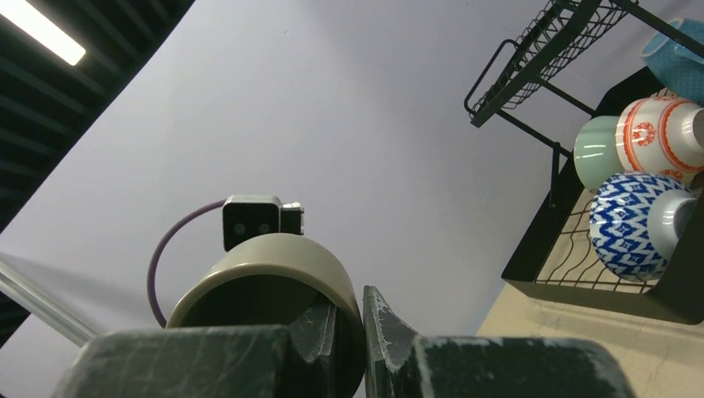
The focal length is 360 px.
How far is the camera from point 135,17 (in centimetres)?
195.4

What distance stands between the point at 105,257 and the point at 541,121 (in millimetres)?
980

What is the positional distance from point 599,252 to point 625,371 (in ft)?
0.415

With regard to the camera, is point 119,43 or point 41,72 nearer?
point 41,72

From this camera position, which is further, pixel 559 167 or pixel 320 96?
pixel 320 96

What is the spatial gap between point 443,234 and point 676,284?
18.42 inches

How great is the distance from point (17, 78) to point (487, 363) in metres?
2.298

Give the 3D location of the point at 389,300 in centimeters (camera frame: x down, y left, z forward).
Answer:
(20.1, -6.5, 74.6)

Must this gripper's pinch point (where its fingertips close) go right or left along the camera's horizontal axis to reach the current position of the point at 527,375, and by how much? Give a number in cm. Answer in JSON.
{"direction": "right", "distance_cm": 1.7}

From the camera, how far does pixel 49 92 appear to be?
1755 mm

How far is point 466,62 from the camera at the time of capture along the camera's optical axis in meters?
0.801

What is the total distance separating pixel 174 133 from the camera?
0.776 metres

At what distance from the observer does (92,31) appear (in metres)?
1.796

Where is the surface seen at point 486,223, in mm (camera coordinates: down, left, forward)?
(42, -273, 764)

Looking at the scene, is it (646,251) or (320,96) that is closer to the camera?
(646,251)

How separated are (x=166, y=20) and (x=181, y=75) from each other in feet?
5.678

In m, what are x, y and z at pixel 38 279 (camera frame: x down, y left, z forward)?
(0.157, 0.664, 0.738)

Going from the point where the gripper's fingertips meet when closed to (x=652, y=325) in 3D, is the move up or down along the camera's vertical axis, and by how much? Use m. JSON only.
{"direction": "down", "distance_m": 0.091}

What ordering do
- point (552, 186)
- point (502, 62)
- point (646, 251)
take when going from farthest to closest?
point (502, 62), point (552, 186), point (646, 251)

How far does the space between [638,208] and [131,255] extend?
85.2 centimetres

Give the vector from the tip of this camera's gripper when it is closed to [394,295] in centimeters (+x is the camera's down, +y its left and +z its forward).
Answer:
(15.5, -7.8, 60.1)

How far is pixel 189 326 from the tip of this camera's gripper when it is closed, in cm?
6.1

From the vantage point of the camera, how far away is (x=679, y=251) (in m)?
0.306

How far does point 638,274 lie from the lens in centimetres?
34.8

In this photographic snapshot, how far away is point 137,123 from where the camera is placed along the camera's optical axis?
77.7cm

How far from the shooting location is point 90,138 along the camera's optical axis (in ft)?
2.537

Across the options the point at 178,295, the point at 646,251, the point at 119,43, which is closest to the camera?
the point at 646,251
